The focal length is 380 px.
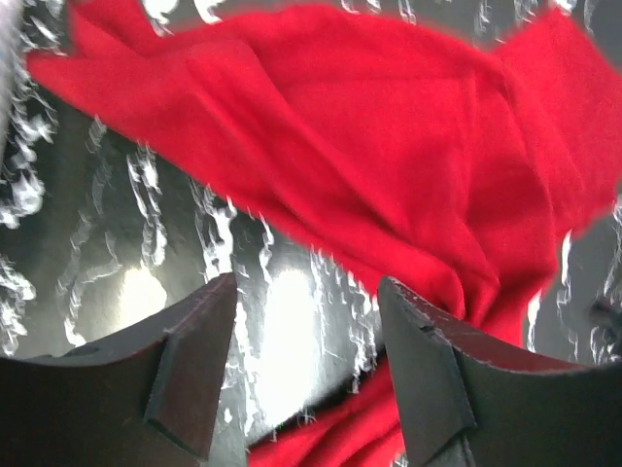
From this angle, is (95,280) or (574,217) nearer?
(95,280)

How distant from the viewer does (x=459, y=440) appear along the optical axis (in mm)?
71

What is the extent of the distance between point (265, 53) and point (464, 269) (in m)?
0.250

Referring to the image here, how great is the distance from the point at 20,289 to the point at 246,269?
175mm

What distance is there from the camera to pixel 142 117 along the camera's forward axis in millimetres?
283

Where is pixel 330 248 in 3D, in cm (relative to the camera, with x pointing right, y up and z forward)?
(1.6, -1.0, 33.1)

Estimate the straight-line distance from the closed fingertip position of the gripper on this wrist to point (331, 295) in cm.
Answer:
20.2

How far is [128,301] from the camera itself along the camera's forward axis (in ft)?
1.019

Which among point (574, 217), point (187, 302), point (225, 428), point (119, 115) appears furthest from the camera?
point (574, 217)

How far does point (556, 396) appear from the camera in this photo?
45 mm

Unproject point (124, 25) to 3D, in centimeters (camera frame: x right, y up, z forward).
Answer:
(-15.0, 16.9, 30.0)

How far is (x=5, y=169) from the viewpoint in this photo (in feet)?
0.944

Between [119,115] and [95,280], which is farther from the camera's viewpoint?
[95,280]

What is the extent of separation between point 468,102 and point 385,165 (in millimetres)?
111

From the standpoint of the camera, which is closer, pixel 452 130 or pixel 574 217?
pixel 452 130

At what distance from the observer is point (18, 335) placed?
294 millimetres

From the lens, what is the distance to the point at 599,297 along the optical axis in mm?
412

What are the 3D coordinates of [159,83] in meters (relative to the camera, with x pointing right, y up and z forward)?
(-0.111, 0.112, 0.275)

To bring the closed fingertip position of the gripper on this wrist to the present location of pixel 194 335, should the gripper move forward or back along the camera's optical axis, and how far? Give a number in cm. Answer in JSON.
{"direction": "back", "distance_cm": 5.3}

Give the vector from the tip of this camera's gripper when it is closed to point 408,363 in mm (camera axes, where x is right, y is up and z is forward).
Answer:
(29, -16, -42)

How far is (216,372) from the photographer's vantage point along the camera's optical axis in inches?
4.69

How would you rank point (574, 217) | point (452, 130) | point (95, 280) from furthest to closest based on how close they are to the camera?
point (574, 217) > point (452, 130) > point (95, 280)

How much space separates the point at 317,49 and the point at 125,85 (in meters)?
0.161

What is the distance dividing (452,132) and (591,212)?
0.188 meters

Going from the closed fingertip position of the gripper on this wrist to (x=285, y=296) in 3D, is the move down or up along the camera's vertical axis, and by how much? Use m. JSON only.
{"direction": "down", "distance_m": 0.033}

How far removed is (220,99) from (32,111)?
149 millimetres

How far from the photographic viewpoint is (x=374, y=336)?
357 mm
